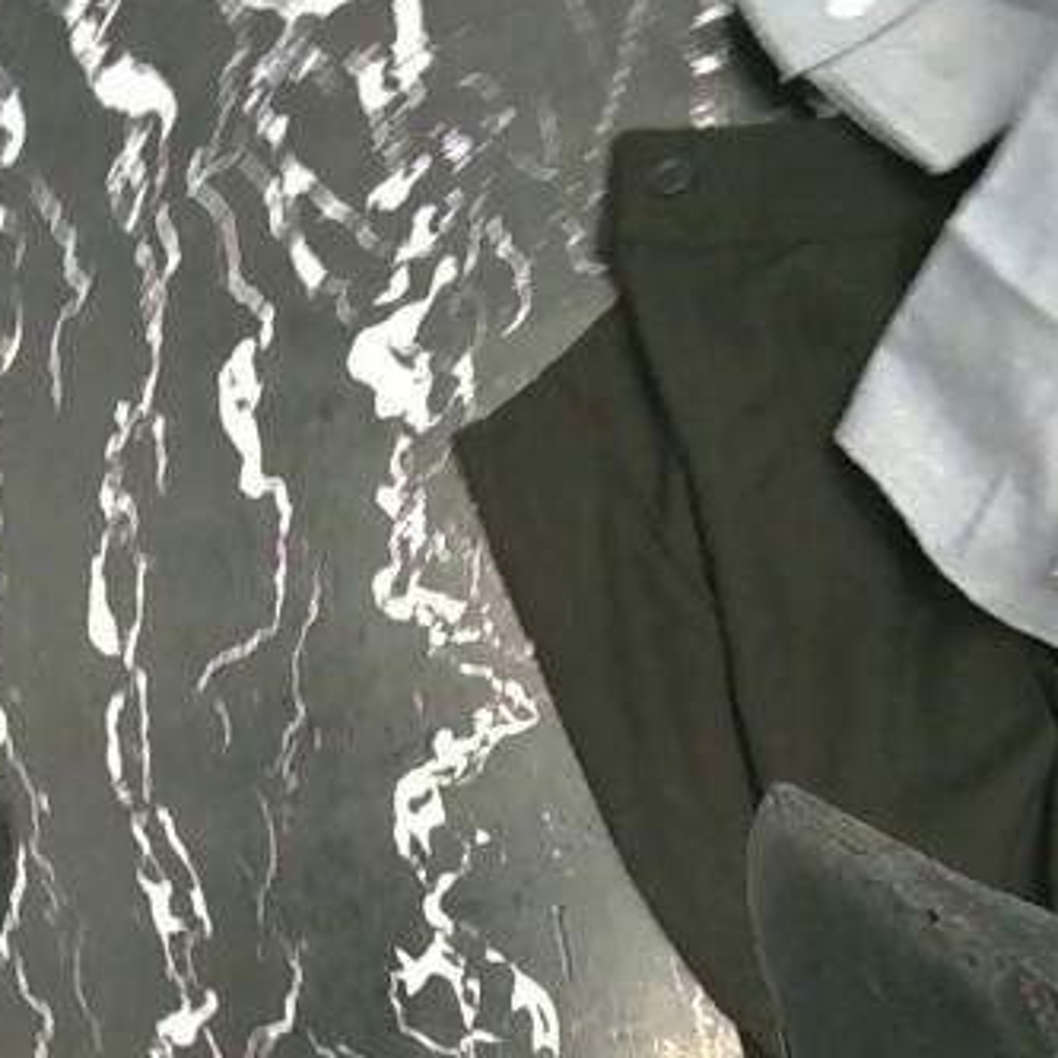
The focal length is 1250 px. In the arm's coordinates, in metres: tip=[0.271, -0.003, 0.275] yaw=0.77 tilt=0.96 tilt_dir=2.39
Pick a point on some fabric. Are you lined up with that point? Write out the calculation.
Fabric: pixel (745, 627)
Going straight down, the gripper lands at: (443, 760)
Offset right in the picture ≈ 0.094 m
Offset up in the picture ≈ 0.042 m
Picture right, in the arm's axes = (cos(yaw), sin(yaw)) = (cos(0.77), sin(0.77)) = (0.718, 0.696)
Picture up, in the arm's axes = (-sin(yaw), cos(yaw)) = (-0.696, 0.718)
Move = offset right * picture right + offset up * picture up = 0.094 * (0.718, 0.696) + 0.042 * (-0.696, 0.718) = (0.038, 0.096) m
Target = tip + move = (0.271, -0.003) + (0.038, 0.096) = (0.309, 0.093) m
Length of the move = sqrt(0.038^2 + 0.096^2) = 0.103 m
Lined up (within 0.02 m)? 0.103 >= 0.02, so no
